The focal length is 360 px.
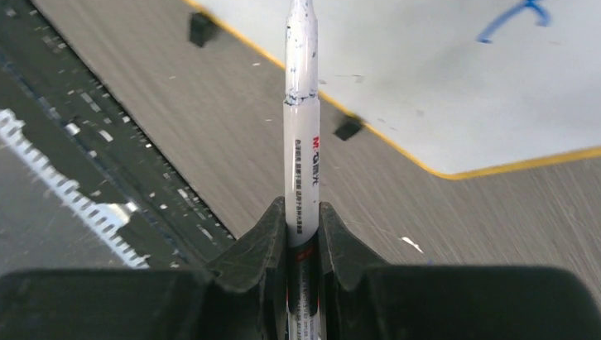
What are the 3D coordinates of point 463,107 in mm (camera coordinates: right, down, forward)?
(94, -36, 202)

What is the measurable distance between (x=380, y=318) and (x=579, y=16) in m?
0.15

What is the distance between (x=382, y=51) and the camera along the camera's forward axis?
0.653ft

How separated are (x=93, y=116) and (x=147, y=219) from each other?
4.60 inches

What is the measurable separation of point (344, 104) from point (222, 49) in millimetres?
117

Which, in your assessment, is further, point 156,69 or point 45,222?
point 45,222

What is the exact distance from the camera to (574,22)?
12.9 cm

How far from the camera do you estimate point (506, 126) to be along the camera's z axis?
19.6cm

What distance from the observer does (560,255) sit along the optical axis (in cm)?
34.0

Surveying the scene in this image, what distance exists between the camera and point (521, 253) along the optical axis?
1.132 feet

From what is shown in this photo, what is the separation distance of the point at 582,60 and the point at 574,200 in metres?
0.23

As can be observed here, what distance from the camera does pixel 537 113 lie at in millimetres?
175

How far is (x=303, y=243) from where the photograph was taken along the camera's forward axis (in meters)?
0.11

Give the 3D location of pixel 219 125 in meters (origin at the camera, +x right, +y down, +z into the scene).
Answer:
(-0.074, -0.041, 0.332)

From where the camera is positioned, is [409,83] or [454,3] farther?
[409,83]

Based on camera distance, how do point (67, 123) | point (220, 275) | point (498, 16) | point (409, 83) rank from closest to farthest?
point (220, 275) → point (498, 16) → point (409, 83) → point (67, 123)

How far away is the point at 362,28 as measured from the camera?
19.2 centimetres

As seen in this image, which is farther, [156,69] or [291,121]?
[156,69]

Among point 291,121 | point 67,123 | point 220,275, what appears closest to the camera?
point 220,275

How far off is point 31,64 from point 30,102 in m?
0.04

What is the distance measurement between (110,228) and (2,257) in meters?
0.15

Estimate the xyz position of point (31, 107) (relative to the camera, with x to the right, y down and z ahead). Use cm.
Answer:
(-25.8, -6.0, 34.6)

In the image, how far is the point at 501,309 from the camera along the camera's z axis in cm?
3.2
